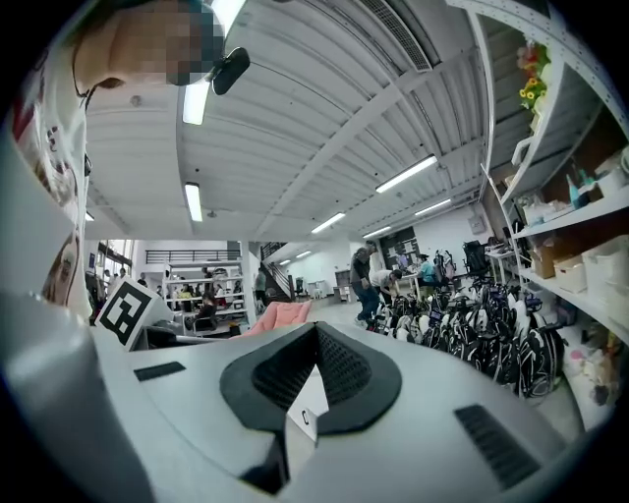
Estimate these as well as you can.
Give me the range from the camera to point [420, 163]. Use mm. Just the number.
1861
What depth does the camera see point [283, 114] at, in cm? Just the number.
132.0
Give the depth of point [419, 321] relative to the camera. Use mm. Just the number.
1342
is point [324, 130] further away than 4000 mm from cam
No.
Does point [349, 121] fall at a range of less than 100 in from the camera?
Yes.
